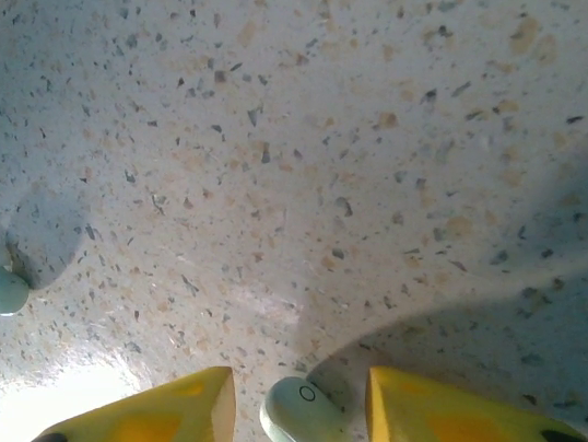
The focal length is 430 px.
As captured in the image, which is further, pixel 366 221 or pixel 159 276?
pixel 159 276

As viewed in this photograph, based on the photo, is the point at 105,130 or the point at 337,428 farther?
the point at 105,130

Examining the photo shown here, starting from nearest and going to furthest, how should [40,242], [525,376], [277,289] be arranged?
1. [525,376]
2. [277,289]
3. [40,242]

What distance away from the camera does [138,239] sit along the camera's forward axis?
12.2cm

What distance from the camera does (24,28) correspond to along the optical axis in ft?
0.417

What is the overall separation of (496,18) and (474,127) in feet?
0.059

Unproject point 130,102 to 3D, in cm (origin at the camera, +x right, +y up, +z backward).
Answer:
(-4.3, 3.1, -11.3)

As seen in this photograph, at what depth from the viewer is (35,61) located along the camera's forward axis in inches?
5.03

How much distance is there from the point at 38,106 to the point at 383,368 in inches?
4.91

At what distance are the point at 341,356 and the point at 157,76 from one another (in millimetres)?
82

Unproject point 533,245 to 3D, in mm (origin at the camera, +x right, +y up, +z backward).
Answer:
(43, -4, -75)

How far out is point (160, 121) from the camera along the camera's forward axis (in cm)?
11.0

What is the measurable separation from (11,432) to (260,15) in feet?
0.668

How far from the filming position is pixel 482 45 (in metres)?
0.073

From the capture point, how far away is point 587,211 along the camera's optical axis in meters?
0.071

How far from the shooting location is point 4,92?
13.8cm

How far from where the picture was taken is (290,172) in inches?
3.75

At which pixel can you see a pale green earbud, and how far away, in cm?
(308, 432), 9.3 cm
